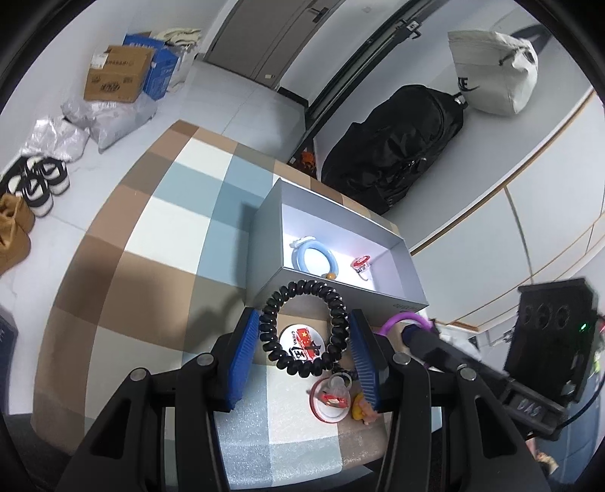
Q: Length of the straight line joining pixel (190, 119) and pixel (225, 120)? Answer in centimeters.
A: Approximately 23.6 centimeters
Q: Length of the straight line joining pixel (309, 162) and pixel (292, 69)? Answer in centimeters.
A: Approximately 149.9 centimeters
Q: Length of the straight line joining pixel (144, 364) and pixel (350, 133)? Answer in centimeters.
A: Approximately 75.2 centimeters
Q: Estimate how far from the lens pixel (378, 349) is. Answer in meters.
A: Approximately 0.085 meters
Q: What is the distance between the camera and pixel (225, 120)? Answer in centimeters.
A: Approximately 114.1 centimeters
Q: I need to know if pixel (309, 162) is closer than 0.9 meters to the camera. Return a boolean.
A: False
